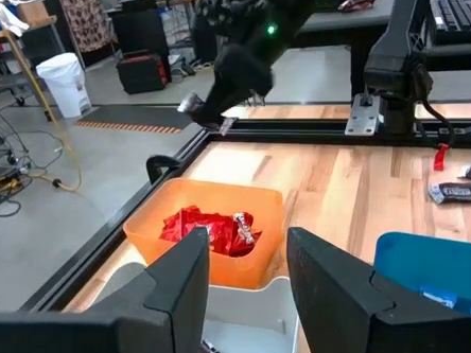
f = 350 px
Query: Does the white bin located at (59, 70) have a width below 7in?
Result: no
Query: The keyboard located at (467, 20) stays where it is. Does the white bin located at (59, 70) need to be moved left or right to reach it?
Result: right
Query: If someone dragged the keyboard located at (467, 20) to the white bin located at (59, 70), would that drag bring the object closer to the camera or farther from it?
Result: farther
